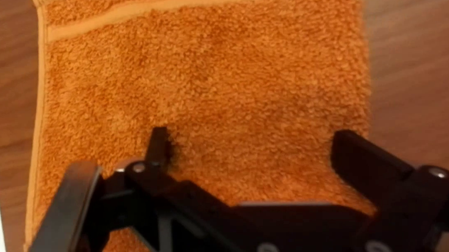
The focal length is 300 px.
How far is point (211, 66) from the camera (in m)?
0.175
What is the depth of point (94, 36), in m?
0.193
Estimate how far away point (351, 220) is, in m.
0.090
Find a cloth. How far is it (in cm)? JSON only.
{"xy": [205, 45], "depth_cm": 17.7}
